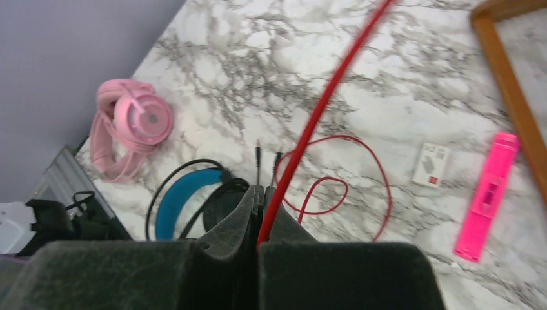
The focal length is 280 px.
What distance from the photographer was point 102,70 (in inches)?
26.15

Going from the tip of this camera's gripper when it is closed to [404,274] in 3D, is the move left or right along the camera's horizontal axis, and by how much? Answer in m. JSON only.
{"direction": "right", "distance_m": 0.020}

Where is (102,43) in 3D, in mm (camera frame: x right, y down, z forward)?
(-396, -259, 634)

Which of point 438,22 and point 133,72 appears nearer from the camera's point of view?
point 438,22

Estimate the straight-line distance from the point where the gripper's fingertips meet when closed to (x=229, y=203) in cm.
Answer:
23.0

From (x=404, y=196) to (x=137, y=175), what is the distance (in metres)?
0.502

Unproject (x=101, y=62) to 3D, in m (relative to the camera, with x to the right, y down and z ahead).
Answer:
(-0.409, -0.221, 0.654)

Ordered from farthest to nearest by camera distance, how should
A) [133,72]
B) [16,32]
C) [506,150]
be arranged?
[133,72], [16,32], [506,150]

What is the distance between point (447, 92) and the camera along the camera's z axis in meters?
0.385

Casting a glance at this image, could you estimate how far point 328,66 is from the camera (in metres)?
0.469

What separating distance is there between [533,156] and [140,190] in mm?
616

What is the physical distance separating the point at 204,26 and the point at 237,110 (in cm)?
24.1

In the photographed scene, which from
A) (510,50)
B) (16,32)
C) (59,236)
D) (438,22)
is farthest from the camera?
(16,32)

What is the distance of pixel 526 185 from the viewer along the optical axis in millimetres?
323

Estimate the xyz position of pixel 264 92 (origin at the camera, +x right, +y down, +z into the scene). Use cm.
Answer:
(-1.8, -11.7, 50.6)

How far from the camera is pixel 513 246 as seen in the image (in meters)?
0.313

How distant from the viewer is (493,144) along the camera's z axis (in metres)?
0.341

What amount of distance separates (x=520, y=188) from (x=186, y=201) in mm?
485

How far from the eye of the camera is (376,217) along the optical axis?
1.237 feet

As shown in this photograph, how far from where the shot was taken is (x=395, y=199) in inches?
14.74

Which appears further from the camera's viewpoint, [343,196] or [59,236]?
[59,236]

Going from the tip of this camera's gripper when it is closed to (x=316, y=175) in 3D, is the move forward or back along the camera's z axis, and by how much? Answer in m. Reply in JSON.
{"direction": "forward", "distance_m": 0.277}

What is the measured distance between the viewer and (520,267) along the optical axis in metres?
0.306

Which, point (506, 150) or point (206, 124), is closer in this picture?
point (506, 150)

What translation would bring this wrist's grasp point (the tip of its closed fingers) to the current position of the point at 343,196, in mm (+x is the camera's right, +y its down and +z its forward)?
(104, 37, 253)

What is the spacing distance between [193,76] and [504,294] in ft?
1.973

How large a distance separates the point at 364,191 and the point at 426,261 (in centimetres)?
37.7
